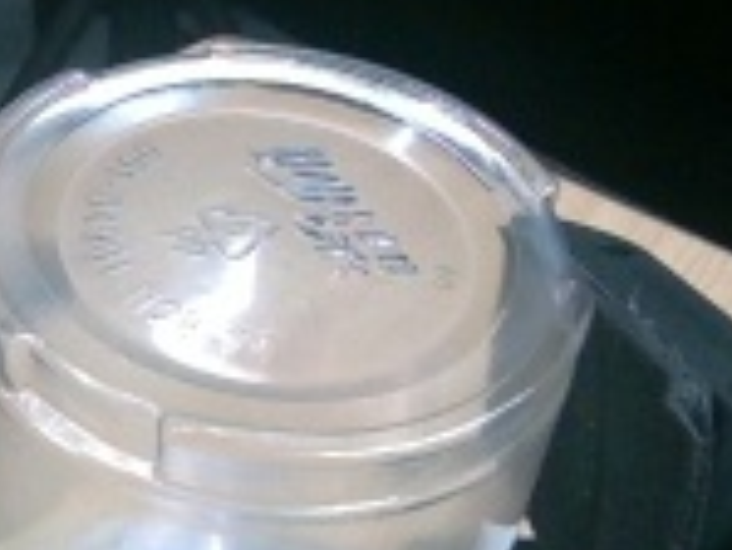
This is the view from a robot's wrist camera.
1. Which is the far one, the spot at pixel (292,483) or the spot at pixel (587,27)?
spot at pixel (587,27)
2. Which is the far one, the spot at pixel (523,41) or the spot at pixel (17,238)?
spot at pixel (523,41)
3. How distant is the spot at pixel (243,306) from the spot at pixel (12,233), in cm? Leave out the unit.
1.9
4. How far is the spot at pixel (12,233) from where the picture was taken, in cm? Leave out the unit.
8.1
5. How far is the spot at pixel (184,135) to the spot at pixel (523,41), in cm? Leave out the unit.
106.3
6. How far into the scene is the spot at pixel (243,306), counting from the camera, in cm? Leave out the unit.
8.1
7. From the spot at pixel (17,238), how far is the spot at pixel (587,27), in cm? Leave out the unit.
104.1
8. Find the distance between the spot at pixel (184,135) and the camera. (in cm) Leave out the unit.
9.4
